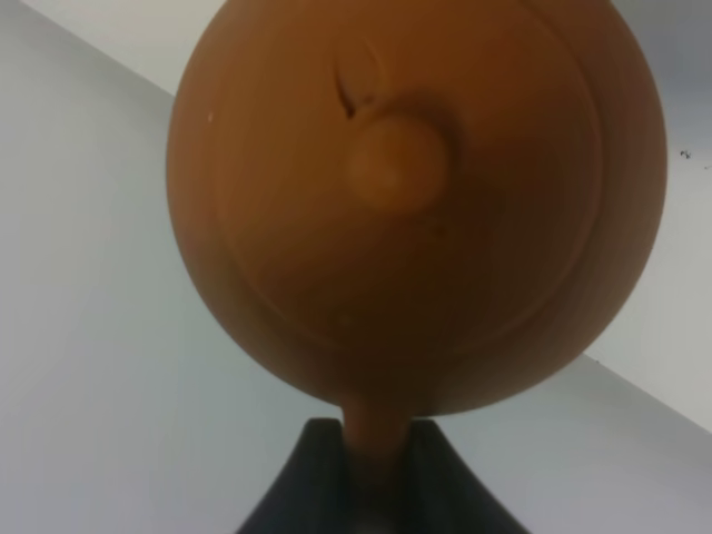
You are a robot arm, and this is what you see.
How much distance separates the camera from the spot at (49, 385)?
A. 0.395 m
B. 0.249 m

A.

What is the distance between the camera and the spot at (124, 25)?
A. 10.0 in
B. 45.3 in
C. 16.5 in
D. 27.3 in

C.

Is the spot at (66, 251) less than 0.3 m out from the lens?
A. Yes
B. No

B.

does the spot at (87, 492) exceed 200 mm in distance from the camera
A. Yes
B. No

A.

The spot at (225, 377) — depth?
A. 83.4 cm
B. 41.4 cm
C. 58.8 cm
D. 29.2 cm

B.

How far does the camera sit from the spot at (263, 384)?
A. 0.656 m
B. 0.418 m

B.

